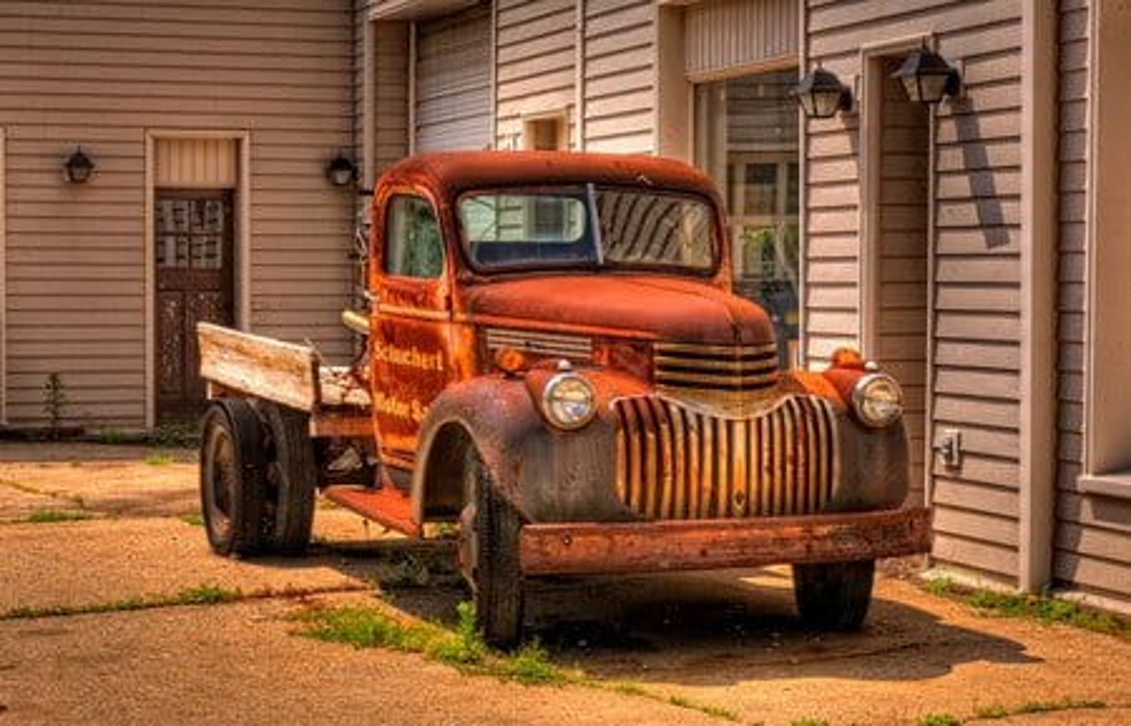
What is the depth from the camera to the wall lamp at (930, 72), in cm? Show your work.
Edge pixels: (907, 56), (956, 96)
Real size across the line of sight ≈ 30.8 cm
Size in pixels = √((956 − 907)² + (96 − 56)²) = 63 px
Focal length ≈ 2390 px
Depth = focal length × real size / size in pixels = 2390 × 30.8 / 63 = 1168.4 cm
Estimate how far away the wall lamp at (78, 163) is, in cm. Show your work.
Edge pixels: (77, 146), (77, 184)
Real size across the line of sight ≈ 33.1 cm
Size in pixels = 184 − 146 = 38 px
Depth = focal length × real size / size in pixels = 2390 × 33.1 / 38 = 2081.8 cm
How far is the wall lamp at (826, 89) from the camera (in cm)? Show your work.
Edge pixels: (809, 71), (835, 115)
Real size across the line of sight ≈ 27.2 cm
Size in pixels = √((835 − 809)² + (115 − 71)²) = 51 px
Depth = focal length × real size / size in pixels = 2390 × 27.2 / 51 = 1274.7 cm
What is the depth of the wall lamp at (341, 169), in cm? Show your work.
Edge pixels: (341, 152), (341, 187)
Real size across the line of sight ≈ 31.8 cm
Size in pixels = 187 − 152 = 35 px
Depth = focal length × real size / size in pixels = 2390 × 31.8 / 35 = 2171.5 cm
